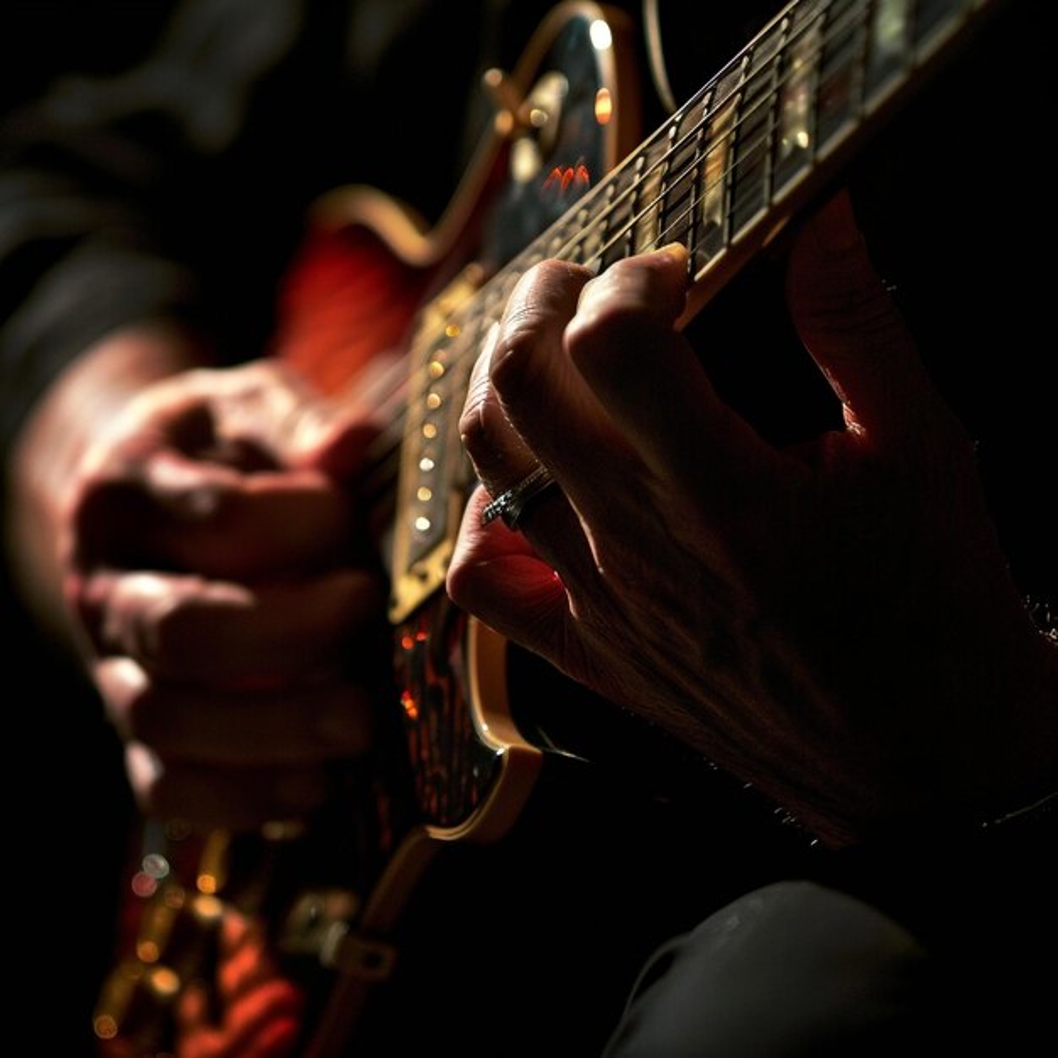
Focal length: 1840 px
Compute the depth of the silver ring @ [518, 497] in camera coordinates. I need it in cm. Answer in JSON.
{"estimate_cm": 43.1}
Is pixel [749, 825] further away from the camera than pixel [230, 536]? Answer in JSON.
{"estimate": false}
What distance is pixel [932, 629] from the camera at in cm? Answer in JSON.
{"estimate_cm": 39.8}
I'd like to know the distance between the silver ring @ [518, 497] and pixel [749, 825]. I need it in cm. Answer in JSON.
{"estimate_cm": 9.4}
